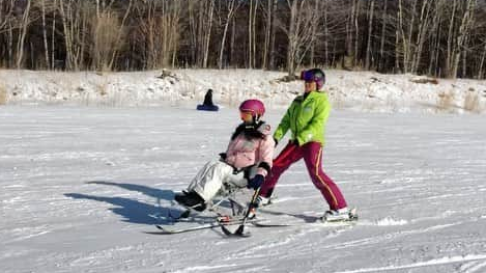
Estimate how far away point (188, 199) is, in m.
4.97
